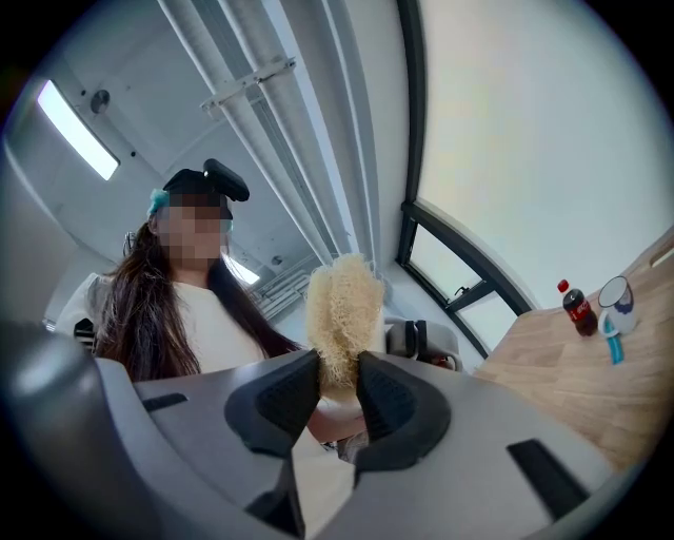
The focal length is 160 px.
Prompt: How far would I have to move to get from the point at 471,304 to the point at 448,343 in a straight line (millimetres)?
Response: 1570 millimetres.

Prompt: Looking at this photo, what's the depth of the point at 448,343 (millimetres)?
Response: 118 millimetres.

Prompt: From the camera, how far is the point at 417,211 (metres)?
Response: 1.131 metres.

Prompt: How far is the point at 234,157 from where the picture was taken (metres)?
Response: 1.310 metres.

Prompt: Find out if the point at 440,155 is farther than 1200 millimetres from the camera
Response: Nope.

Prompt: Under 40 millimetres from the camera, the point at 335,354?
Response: Nope.

